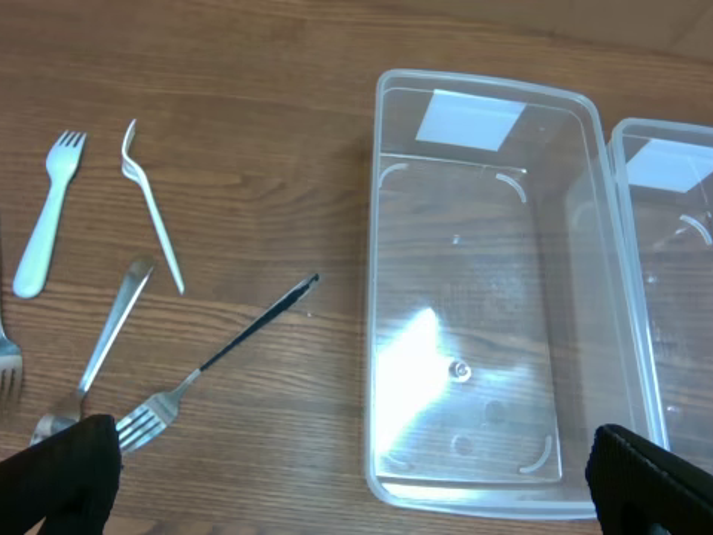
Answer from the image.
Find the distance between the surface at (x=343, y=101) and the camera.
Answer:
In camera coordinates, the surface at (x=343, y=101) has a depth of 489 mm.
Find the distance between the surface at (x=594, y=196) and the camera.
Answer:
In camera coordinates, the surface at (x=594, y=196) has a depth of 380 mm.
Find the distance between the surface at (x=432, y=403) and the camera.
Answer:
In camera coordinates, the surface at (x=432, y=403) has a depth of 386 mm.
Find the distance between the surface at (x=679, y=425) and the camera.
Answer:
In camera coordinates, the surface at (x=679, y=425) has a depth of 407 mm.
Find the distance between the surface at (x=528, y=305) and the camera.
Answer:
In camera coordinates, the surface at (x=528, y=305) has a depth of 430 mm.
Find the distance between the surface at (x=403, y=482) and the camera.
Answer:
In camera coordinates, the surface at (x=403, y=482) has a depth of 360 mm.
